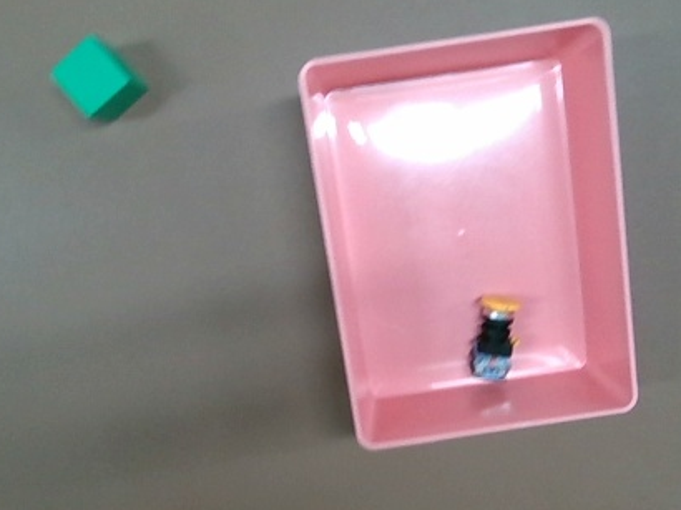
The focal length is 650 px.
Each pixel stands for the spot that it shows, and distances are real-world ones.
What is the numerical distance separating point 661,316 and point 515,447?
197 mm

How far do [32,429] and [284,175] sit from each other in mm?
367

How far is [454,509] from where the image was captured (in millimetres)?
650

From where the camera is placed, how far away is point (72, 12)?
615 mm

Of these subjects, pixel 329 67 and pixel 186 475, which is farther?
pixel 186 475

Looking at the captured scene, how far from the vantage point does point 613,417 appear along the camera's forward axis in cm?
63.1

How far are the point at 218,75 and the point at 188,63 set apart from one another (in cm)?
2.9

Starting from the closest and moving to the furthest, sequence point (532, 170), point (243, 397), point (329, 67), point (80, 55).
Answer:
point (329, 67) < point (80, 55) < point (532, 170) < point (243, 397)

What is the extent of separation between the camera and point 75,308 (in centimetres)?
64.6

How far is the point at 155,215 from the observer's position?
0.63m

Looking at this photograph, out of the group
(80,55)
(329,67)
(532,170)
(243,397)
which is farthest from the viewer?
(243,397)

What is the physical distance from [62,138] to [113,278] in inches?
5.45

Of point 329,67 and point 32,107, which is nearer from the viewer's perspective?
point 329,67

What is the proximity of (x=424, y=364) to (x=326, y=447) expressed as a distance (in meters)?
0.13

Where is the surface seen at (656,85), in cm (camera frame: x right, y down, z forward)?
(29.6, -15.8, 59.3)

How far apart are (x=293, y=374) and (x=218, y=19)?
0.34 m

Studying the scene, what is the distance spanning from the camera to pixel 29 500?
0.67 metres

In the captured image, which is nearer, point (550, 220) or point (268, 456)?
point (550, 220)

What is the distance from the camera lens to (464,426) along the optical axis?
54.6 centimetres

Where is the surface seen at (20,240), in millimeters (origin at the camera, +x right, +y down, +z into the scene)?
(-308, -13, 641)

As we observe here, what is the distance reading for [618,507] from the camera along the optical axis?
64.1cm

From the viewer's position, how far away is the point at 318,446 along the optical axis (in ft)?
2.13

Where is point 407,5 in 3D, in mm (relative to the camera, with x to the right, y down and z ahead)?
(62, -226, 598)
